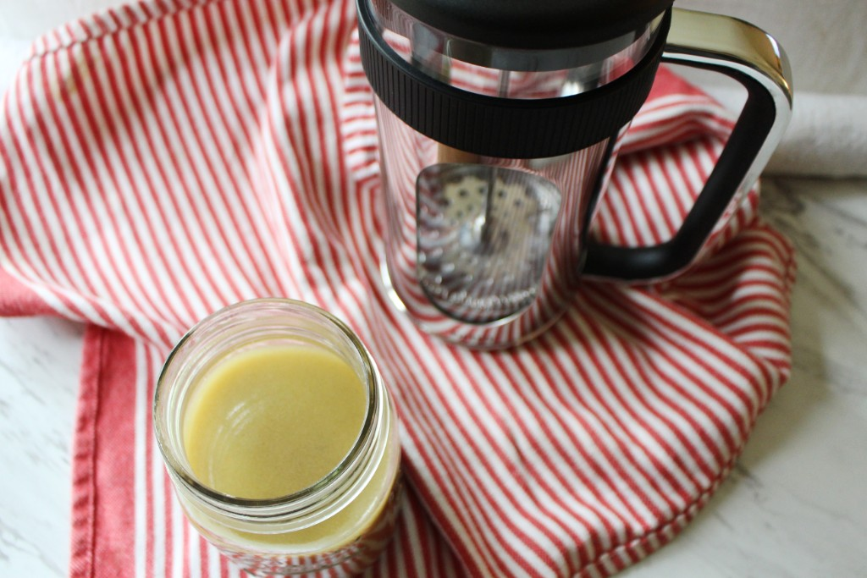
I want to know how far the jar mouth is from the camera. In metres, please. 0.477 meters
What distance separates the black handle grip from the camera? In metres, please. 0.501 meters
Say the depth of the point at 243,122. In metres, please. 0.615 meters
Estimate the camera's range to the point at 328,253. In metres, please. 0.575 meters
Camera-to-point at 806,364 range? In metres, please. 0.571 meters
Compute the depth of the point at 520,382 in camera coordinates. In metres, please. 0.552 meters
